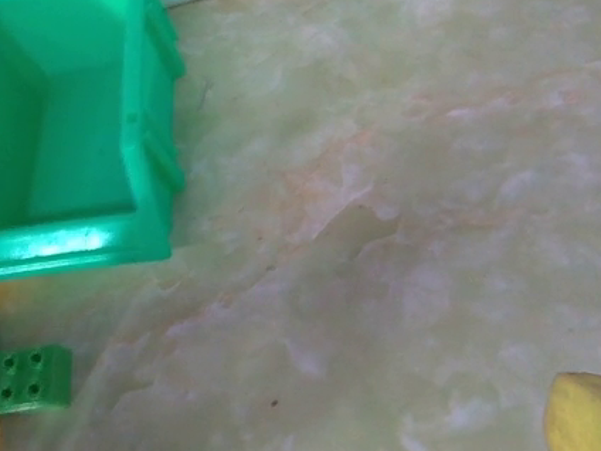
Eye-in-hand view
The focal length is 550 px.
### what is distance of the point at x=272, y=134 to the camera
I need it in mm. No need to be exact. Reply in plain English.
Looks like 348 mm.

### what is distance of the point at x=194, y=31 to the camera
I need it in mm. No need to be exact. Reply in plain English.
Looks like 393 mm.

### what is distance of the point at x=75, y=399 to the camera
I need it in mm. No need to be exact. Reply in plain English.
Looks like 302 mm.

### what is distance of the point at x=523, y=369 to the camera
I need it in mm. No need to be exact. Reply in plain English.
Looks like 274 mm.

### what is distance of the point at x=292, y=312 to the camera
I need it in mm. No need to be exact. Reply in plain English.
Looks like 302 mm.

### what is distance of the point at x=496, y=70 to the camera
I need it in mm. No need to be exact. Reply in plain English.
Looks like 340 mm.

### What depth would a depth sensor at the camera report for the point at x=72, y=21? I need it in mm. No need to be exact. Reply in plain English.
352 mm, roughly.

